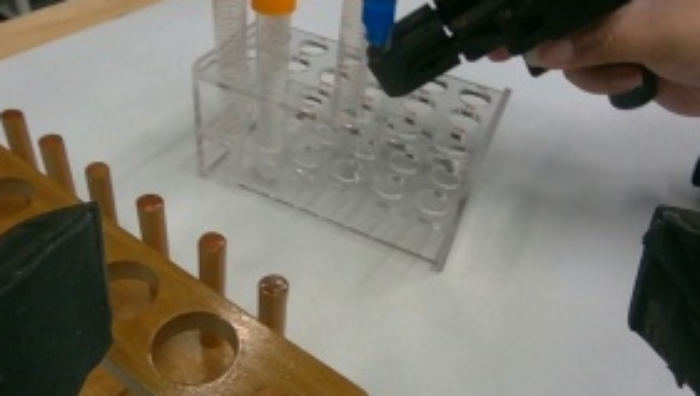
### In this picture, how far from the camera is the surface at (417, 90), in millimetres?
293

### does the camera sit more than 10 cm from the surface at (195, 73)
Yes.

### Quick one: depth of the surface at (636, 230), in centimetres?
33.8

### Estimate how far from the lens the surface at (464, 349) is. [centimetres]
25.7

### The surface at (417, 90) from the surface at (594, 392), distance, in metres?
0.169

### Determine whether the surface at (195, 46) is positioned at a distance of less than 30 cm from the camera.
No.

